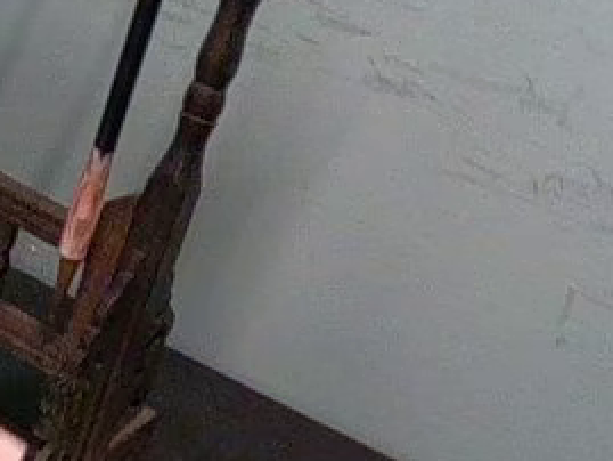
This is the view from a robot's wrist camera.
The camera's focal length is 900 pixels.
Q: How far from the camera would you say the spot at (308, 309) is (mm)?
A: The camera is 429 millimetres from the spot at (308, 309).
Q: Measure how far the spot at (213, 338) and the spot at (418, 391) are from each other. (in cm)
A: It's about 10.4 centimetres.
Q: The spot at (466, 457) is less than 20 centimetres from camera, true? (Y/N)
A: N
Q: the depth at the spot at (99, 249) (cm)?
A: About 29.1 centimetres from the camera.
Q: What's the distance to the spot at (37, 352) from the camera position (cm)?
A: I'd say 31.0 centimetres.
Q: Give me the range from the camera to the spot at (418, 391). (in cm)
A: Estimated at 42.5 centimetres.
